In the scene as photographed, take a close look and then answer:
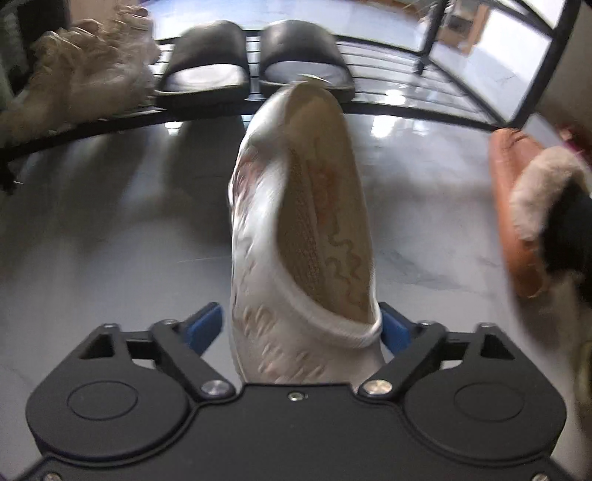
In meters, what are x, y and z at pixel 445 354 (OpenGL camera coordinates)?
(0.050, -0.037, -0.078)

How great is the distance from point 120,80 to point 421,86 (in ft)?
1.773

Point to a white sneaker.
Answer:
(299, 221)

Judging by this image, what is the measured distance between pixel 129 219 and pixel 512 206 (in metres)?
0.369

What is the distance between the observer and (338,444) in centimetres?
4.1

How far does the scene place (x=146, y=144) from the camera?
0.252 metres

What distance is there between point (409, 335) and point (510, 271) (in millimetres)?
212

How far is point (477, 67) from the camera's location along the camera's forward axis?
816mm

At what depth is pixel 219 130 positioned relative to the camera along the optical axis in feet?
0.905

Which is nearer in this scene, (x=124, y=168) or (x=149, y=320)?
(x=149, y=320)

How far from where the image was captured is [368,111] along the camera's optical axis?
0.853 ft

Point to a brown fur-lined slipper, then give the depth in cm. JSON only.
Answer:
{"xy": [529, 218], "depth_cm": 19.8}

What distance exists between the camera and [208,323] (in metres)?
0.106

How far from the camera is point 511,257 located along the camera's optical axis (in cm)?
21.2

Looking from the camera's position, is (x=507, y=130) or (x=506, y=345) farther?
(x=507, y=130)

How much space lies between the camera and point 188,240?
199 millimetres

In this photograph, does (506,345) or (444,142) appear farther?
(444,142)

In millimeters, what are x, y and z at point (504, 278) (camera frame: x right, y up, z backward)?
(219, -35, -229)

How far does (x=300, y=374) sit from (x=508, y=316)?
23.7cm

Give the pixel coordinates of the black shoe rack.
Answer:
(407,107)
